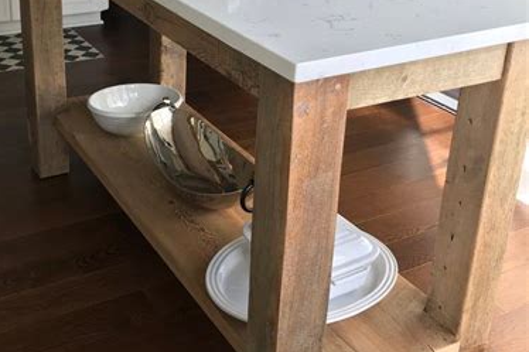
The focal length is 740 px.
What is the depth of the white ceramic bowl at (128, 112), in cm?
233.6
